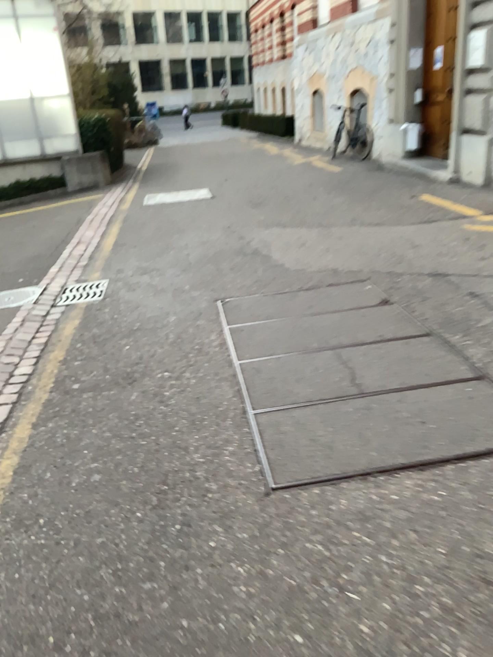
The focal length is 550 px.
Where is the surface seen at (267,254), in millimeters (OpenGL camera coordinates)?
(190, 590, -4816)

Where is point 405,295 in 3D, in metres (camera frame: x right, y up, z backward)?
(1.11, 0.18, -3.81)

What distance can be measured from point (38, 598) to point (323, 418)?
1333 millimetres

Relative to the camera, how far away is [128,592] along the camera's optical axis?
167cm

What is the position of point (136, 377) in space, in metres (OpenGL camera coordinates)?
(-0.61, -0.31, -3.07)

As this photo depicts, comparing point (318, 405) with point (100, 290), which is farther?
point (100, 290)

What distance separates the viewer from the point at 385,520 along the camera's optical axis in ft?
6.01

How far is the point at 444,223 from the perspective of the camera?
16.3ft

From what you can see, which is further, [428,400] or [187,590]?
[428,400]

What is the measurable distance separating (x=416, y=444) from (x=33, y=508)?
1518 mm

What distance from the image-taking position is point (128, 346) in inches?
137

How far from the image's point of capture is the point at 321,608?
5.08 ft

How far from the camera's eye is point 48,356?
3.43 metres

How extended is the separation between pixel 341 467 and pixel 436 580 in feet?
1.96

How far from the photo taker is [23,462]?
7.77 ft

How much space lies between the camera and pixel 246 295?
165 inches

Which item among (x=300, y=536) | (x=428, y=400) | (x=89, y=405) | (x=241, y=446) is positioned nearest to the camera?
(x=300, y=536)

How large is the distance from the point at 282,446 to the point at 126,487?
65 cm

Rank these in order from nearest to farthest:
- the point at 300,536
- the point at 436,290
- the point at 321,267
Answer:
the point at 300,536, the point at 436,290, the point at 321,267

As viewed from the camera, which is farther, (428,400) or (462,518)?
(428,400)

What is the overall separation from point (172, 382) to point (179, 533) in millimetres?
1169

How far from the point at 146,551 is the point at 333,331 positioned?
1927 mm

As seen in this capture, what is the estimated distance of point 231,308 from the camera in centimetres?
396
